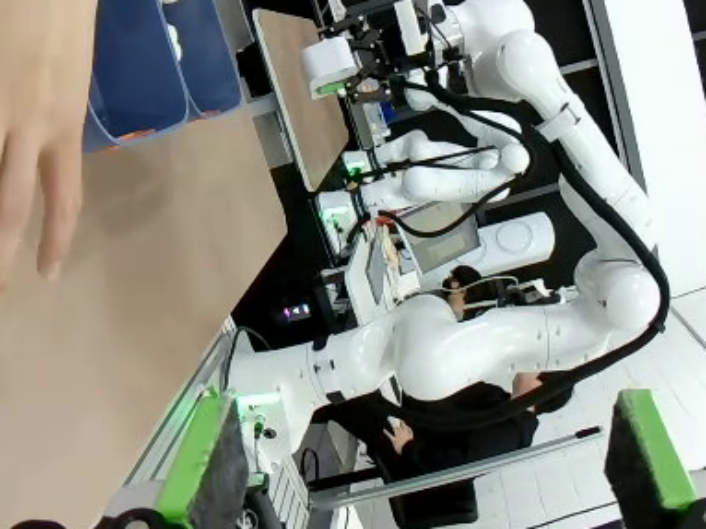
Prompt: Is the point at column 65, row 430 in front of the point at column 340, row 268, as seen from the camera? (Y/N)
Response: Y

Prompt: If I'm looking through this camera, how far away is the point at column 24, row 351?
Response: 0.42 metres

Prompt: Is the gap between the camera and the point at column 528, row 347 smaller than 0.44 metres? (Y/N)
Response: N

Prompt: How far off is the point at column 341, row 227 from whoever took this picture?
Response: 2.19 metres

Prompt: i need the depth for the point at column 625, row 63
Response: 3.27 metres

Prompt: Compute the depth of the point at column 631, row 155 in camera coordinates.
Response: 3.46 metres

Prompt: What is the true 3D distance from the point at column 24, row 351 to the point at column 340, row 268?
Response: 1.71 metres

